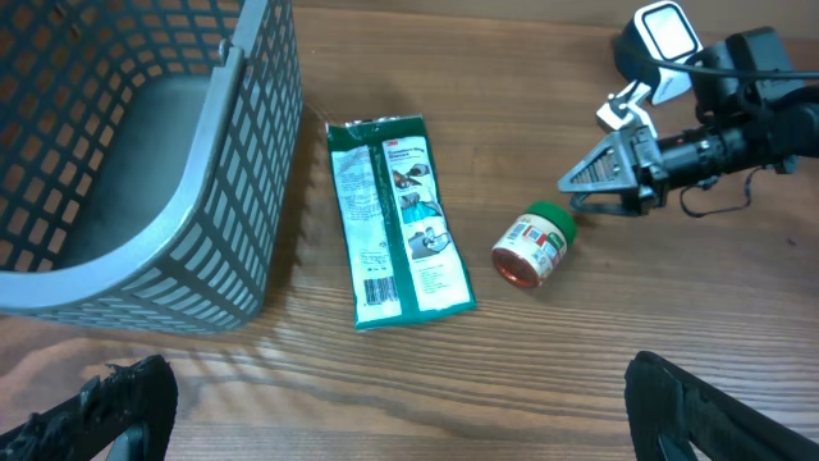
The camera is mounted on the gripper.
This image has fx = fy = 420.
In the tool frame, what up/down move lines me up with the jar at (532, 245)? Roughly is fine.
down: 14 cm
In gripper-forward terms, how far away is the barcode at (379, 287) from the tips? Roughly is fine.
about 33 cm
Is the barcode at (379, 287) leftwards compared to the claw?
yes
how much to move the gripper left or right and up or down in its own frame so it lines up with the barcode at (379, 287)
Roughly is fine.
left: 4 cm; down: 19 cm
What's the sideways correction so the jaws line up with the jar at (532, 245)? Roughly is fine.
right: 13 cm
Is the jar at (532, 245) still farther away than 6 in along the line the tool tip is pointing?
yes
